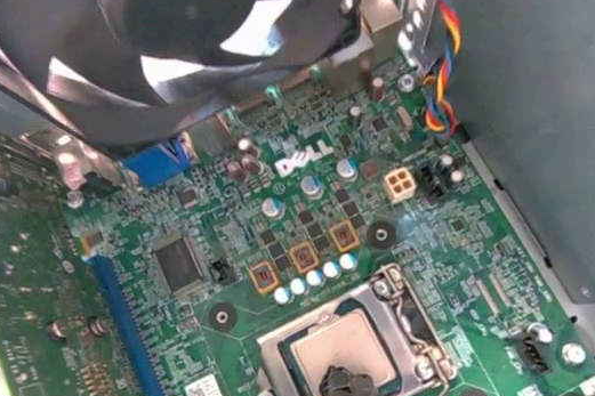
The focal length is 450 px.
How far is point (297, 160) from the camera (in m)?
0.205
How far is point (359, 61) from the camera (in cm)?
18.4
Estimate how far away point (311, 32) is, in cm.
14.6
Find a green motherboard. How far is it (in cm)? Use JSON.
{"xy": [299, 225], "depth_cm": 19.8}
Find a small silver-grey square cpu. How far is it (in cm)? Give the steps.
Position in the image: (344, 352)
Opposite edges: (306, 380), (379, 341)
Span in the image = √((379 − 306)² + (380 − 341)²) = 83 px
Physical span ≈ 3.3 cm
Distance from the camera = focal length × physical span / span in the image = 450 × 3.3 / 83 = 17.9 cm
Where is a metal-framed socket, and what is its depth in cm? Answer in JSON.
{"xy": [419, 321], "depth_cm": 18.4}
